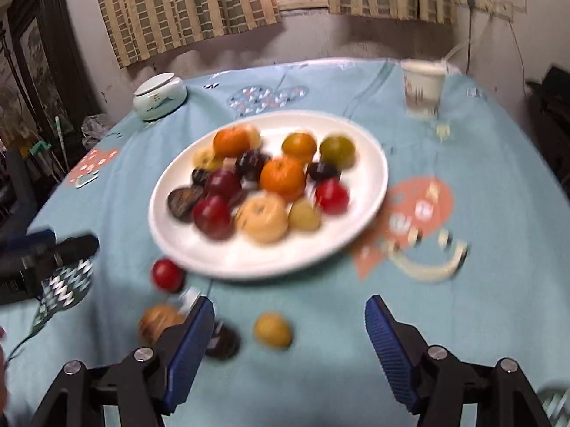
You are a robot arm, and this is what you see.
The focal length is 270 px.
[INFO] camera-nearest of the pale lidded ceramic jar and the white plate: The white plate.
[INFO] camera-nearest of the red tomato and the small yellow fruit at 273,330: The small yellow fruit.
[INFO] camera-nearest of the paper cup and the dark fruit at 223,341: The dark fruit.
